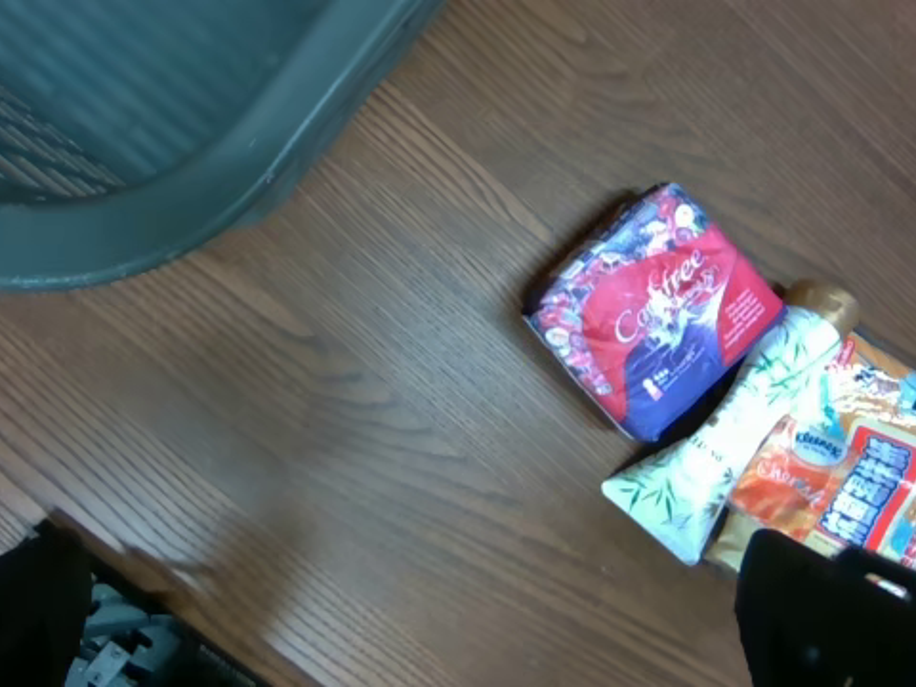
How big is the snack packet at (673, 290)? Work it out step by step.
Real size: about 13.0 cm
Opposite edges: (578, 380), (727, 241)
Size in the image = sqrt((727 - 578)^2 + (380 - 241)^2) = 204 px
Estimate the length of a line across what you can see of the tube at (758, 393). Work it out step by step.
Real size: about 21.0 cm
Opposite edges: (645, 528), (845, 291)
Size in the image = sqrt((845 - 645)^2 + (528 - 291)^2) = 310 px
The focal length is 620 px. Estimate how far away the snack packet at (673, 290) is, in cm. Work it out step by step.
Depth = focal length * real size / size in the image = 620 * 13.0 / 204 = 39.5 cm
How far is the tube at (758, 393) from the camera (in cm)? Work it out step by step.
Depth = focal length * real size / size in the image = 620 * 21.0 / 310 = 42.0 cm
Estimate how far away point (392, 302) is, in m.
0.424
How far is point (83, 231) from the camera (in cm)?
13.1
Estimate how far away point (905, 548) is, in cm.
41.3
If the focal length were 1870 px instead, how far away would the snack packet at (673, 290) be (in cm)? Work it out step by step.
Depth = focal length * real size / size in the image = 1870 * 13.0 / 204 = 119.2 cm
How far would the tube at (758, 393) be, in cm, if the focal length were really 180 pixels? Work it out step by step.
Depth = focal length * real size / size in the image = 180 * 21.0 / 310 = 12.2 cm
